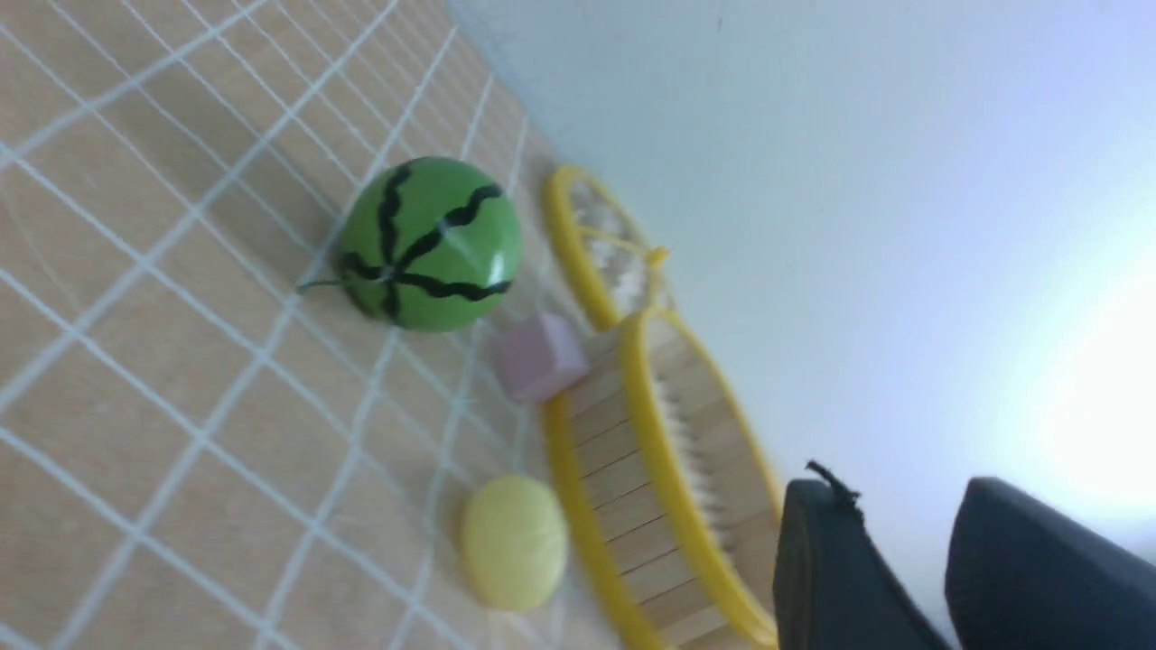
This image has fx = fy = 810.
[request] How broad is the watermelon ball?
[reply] 7.3 centimeters
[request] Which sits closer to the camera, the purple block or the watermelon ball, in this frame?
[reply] the watermelon ball
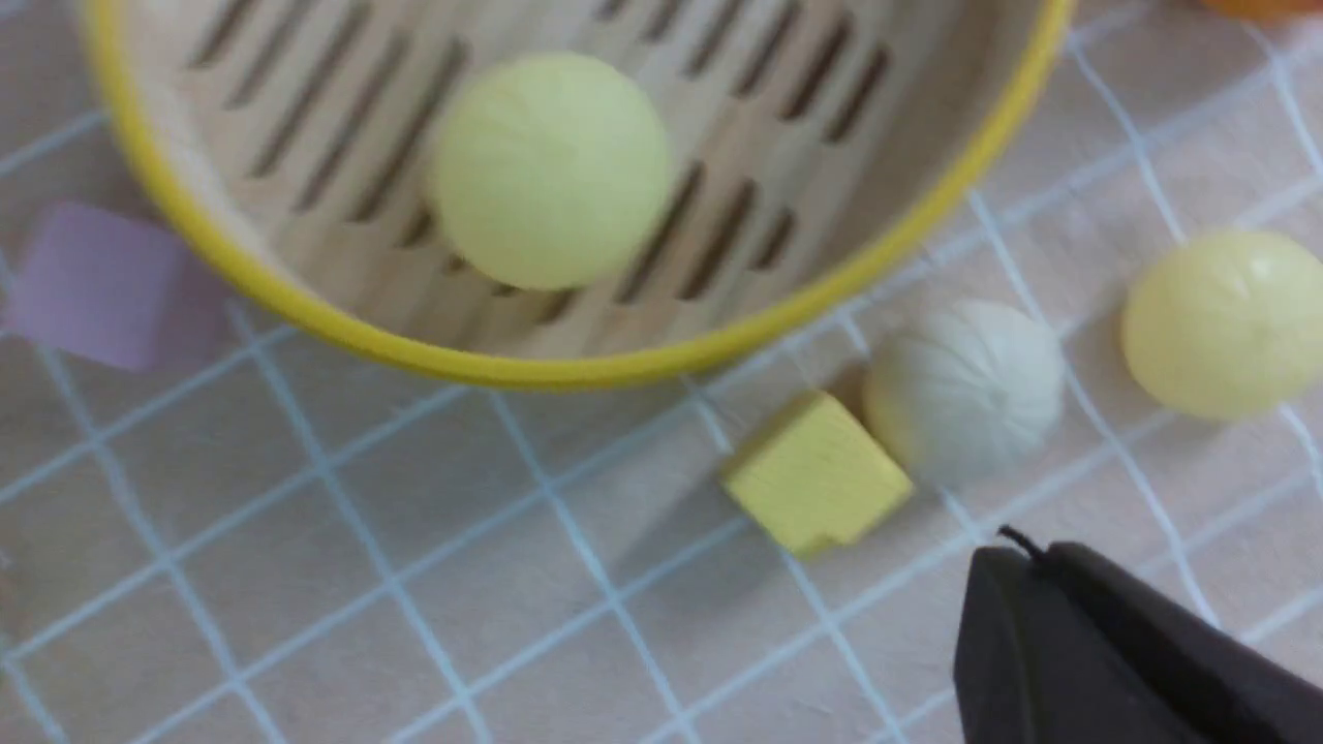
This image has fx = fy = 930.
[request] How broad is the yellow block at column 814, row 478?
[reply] 3.6 centimeters
